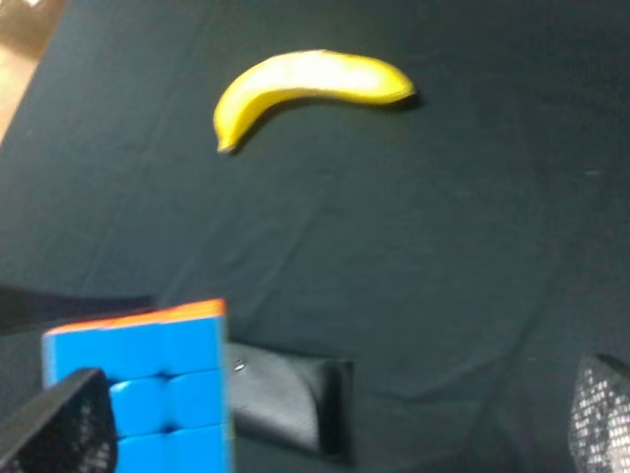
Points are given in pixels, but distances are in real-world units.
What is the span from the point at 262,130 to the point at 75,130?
250 millimetres

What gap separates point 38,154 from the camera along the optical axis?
0.699 meters

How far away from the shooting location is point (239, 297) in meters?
0.534

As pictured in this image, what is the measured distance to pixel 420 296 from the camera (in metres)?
0.464

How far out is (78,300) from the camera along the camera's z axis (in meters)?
0.619

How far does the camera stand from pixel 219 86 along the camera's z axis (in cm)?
59.4

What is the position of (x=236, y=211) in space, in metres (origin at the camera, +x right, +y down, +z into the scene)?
(-0.074, -0.024, 0.554)

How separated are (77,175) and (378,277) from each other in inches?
14.68

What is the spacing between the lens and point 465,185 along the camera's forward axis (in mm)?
466

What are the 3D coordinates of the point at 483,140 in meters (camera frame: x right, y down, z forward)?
(0.129, -0.075, 0.466)

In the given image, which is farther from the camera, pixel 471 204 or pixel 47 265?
pixel 47 265

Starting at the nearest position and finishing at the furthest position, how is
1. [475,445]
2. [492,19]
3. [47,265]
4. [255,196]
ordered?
[475,445] < [492,19] < [255,196] < [47,265]

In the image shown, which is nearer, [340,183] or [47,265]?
[340,183]

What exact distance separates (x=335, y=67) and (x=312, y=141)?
0.216 ft

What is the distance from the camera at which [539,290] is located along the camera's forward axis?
0.426 m

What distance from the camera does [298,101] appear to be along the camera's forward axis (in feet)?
1.799

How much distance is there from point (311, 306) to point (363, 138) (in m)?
0.150

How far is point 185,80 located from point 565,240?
0.397m

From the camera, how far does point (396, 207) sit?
487 mm

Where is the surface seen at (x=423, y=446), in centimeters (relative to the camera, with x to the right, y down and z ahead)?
(7.8, 15.3, 44.1)

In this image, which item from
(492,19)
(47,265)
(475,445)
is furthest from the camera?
(47,265)

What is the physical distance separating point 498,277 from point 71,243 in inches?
17.40

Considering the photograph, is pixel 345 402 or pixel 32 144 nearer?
pixel 345 402
